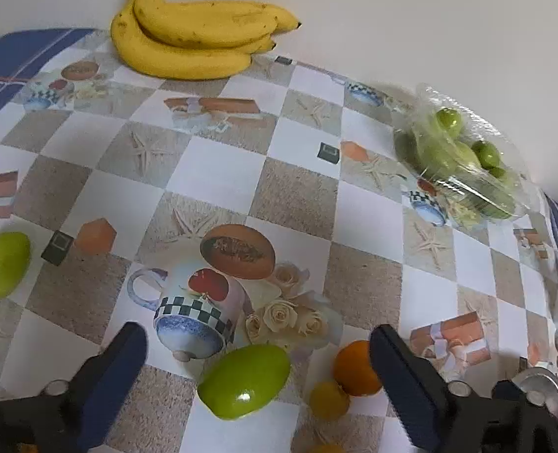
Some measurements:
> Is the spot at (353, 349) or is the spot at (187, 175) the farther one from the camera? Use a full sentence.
Measured from the camera, the farther of the spot at (353, 349) and the spot at (187, 175) is the spot at (187, 175).
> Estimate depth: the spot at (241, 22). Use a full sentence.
The camera sees the spot at (241, 22) at a depth of 26.6 centimeters.
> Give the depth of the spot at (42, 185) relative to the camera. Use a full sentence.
The distance from the camera to the spot at (42, 185) is 19.3 centimeters.
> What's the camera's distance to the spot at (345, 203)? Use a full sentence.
In camera coordinates, the spot at (345, 203) has a depth of 25.4 centimeters.
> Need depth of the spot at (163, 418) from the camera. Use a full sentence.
The range from the camera to the spot at (163, 418) is 14.5 centimeters.
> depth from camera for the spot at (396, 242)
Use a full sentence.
The z-distance from the camera to the spot at (396, 242) is 24.8 centimeters.
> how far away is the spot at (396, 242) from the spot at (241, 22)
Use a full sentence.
From the spot at (241, 22) to the spot at (396, 242) it is 26.7 centimeters.
